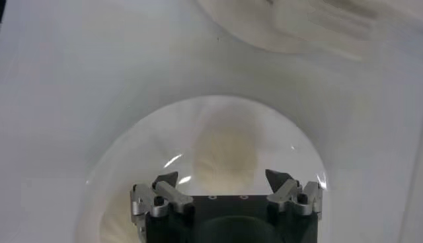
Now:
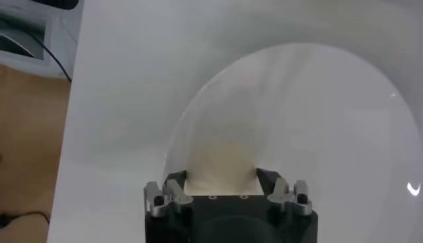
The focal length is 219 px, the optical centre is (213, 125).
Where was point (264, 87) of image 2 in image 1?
[183, 134]
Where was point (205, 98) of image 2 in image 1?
[121, 146]
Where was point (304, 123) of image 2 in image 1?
[225, 166]
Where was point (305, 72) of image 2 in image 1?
[223, 121]
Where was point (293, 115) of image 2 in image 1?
[214, 159]
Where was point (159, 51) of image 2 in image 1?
[79, 97]
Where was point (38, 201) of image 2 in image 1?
out of view
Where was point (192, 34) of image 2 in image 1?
[114, 81]
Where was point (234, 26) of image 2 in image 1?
[157, 75]
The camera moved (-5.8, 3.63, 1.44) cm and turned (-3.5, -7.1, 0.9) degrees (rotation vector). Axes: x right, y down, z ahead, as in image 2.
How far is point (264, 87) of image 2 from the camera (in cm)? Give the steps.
Match in image 1: (183, 134)
Lens distortion: small
With the camera's turn undone = (183, 134) rotated by (3.5, 7.1, -0.9) degrees = (210, 121)
Disparity in x = 210 - 264 = -54 px
Pixels from centre = 210 - 213 = -3 px
Depth = (focal length · move right - pixels from centre · move ahead) / disparity = (219 · (-5.8) - (-3) · 1.44) / (-54) = (-1270.2 - (-4.32)) / (-54) = -1265.88 / (-54) = 23.4 cm
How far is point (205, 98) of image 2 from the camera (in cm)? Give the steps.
Match in image 1: (121, 146)
Lens distortion: small
With the camera's turn undone = (121, 146) rotated by (3.5, 7.1, -0.9) degrees = (152, 133)
Disparity in x = 152 - 205 = -53 px
Pixels from centre = 152 - 213 = -61 px
Depth = (focal length · move right - pixels from centre · move ahead) / disparity = (219 · (-5.8) - (-61) · 1.44) / (-53) = (-1270.2 - (-87.84)) / (-53) = -1182.36 / (-53) = 22.3 cm
